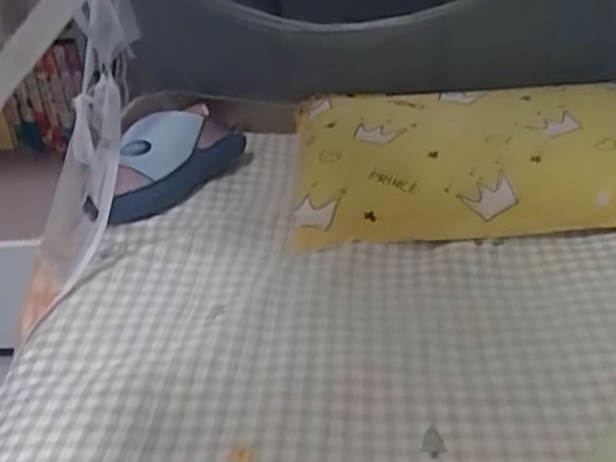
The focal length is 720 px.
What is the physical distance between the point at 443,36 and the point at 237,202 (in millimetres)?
445

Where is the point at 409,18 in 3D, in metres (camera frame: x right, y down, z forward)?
(0.162, -0.341, 1.140)

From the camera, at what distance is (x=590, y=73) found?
53.01 inches

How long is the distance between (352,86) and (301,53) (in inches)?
5.28

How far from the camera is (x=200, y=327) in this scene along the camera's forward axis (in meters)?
0.969

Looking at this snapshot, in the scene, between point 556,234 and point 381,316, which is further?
point 556,234

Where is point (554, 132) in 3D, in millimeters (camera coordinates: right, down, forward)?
(405, -161, 1164)

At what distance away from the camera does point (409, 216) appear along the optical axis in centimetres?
111.7

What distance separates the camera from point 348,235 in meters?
1.137

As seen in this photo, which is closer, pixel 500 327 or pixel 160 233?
pixel 500 327

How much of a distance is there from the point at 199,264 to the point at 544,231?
529 millimetres

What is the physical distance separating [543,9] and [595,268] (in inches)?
16.78

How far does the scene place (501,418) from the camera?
2.774 feet

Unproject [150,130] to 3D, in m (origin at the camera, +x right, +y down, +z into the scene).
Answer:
(-0.259, -0.166, 1.193)

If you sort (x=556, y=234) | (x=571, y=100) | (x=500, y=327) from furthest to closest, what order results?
1. (x=571, y=100)
2. (x=556, y=234)
3. (x=500, y=327)

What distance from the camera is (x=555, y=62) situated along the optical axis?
1270 millimetres

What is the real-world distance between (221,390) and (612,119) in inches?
30.37

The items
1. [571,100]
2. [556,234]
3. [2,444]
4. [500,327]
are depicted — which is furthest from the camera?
[571,100]

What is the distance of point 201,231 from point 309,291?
8.42 inches

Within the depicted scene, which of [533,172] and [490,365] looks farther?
[533,172]

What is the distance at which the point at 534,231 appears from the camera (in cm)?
111.3

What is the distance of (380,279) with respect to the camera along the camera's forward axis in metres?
1.060

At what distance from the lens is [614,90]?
123.5 cm
